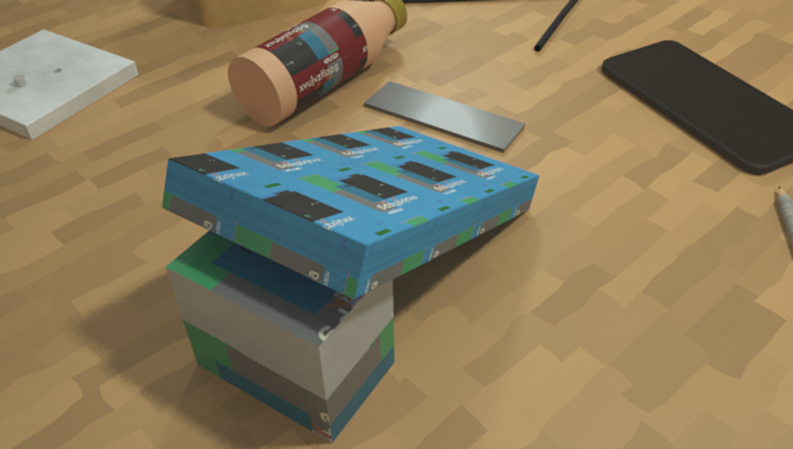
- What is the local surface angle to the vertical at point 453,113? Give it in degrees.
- 90 deg
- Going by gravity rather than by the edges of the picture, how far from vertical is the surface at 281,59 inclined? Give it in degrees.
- 60 deg
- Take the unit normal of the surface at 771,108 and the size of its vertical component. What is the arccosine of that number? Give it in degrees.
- 0 deg
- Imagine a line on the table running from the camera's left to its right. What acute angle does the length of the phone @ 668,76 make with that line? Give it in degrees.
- 62 deg
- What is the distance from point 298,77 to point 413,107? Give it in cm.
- 8 centimetres
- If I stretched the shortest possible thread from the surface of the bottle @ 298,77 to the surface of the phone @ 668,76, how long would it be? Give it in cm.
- 15 centimetres
